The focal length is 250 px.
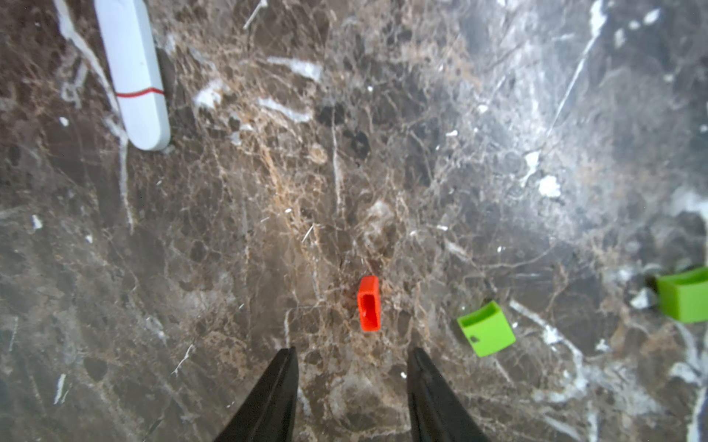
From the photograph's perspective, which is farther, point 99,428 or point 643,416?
point 99,428

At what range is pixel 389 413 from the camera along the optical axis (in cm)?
13.3

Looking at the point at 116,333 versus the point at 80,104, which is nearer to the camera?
the point at 80,104

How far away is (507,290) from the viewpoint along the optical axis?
0.366ft

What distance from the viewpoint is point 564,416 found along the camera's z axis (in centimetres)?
12.1

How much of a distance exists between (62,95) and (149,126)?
0.173 ft

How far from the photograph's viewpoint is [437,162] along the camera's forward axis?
0.341ft

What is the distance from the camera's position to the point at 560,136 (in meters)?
0.097

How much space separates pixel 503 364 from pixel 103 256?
21.3cm

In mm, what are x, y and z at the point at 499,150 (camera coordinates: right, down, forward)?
(60, -27, 100)

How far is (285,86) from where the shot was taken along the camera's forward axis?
0.104m

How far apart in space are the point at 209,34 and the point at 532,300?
177 mm

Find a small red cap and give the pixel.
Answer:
(369, 304)

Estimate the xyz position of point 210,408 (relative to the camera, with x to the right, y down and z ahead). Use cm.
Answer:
(-8.3, 10.4, 14.7)

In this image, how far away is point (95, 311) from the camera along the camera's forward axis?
142 millimetres

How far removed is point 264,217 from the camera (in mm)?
118

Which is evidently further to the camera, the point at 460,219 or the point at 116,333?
the point at 116,333

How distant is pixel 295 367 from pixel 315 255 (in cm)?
4.4
